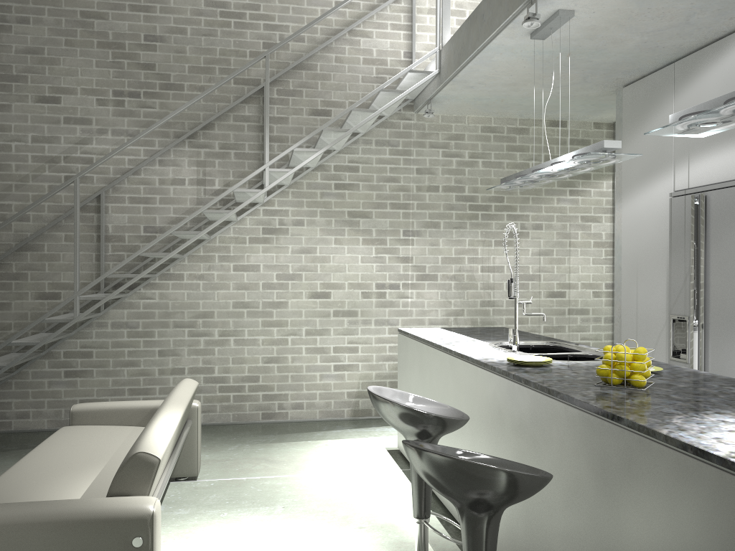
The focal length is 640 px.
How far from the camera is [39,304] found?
223 inches

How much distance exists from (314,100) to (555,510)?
463 centimetres

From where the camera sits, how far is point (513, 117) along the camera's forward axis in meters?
6.43

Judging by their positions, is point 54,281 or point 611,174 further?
point 611,174

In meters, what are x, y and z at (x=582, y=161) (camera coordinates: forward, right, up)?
(3.46, 1.17, 0.62)

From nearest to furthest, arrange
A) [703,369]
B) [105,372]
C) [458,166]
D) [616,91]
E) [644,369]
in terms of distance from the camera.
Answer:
[644,369], [703,369], [616,91], [105,372], [458,166]

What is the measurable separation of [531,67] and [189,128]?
3.09 metres

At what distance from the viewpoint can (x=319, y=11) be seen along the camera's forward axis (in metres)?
6.09

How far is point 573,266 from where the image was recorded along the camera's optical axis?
6.56 meters

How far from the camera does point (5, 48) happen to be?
5607 mm

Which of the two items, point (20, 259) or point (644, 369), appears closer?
point (644, 369)

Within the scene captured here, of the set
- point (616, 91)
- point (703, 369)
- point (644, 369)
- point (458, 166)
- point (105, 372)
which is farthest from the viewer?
point (458, 166)

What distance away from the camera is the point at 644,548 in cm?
188

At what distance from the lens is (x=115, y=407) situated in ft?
13.9

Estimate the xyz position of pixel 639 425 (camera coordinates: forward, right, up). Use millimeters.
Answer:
(1905, 813, -448)

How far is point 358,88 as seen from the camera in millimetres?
6161

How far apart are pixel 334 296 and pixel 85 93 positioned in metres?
2.91

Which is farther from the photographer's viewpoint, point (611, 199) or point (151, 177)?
point (611, 199)

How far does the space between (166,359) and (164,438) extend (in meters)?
3.21

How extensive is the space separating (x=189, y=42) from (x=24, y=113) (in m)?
1.58

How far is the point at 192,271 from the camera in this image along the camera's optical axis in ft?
19.4

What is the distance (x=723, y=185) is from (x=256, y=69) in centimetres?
407

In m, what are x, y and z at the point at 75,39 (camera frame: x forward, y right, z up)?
(5.71, -2.62, 2.11)
